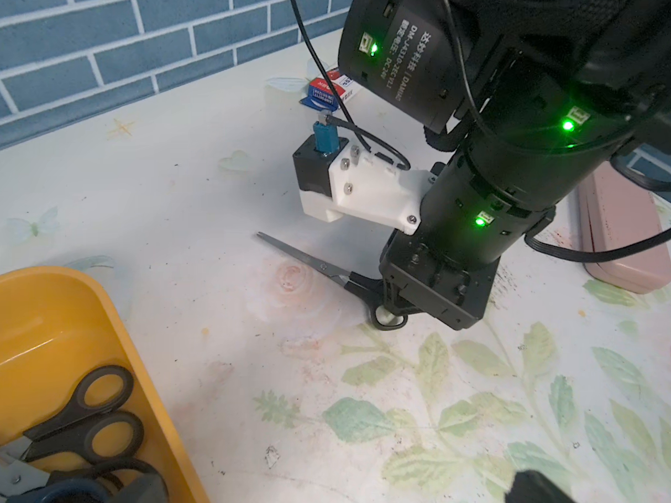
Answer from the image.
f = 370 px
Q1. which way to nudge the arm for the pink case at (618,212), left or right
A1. right

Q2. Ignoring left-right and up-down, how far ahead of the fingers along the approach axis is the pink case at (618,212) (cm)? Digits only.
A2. 30.1

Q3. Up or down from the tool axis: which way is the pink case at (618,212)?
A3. down

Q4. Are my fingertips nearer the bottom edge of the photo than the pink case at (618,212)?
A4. yes

